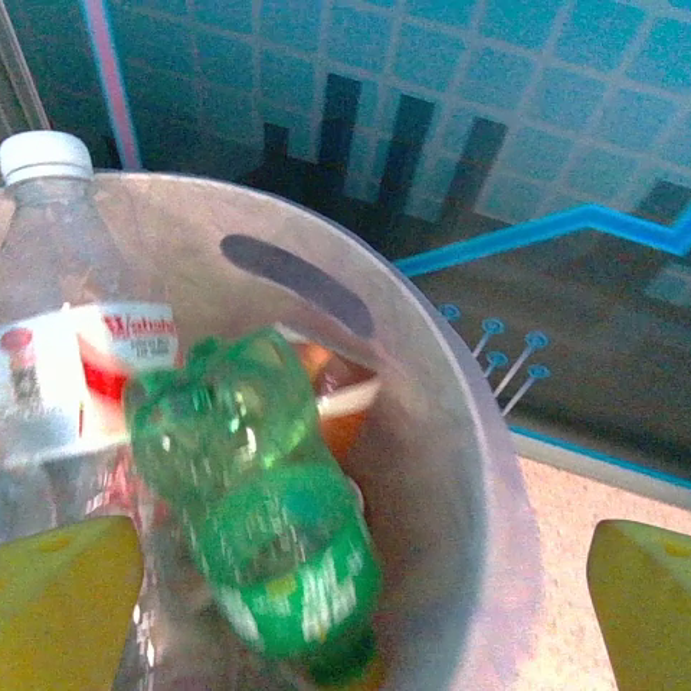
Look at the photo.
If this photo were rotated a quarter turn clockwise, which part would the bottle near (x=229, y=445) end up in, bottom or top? top
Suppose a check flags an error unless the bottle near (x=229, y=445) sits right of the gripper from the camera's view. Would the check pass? no
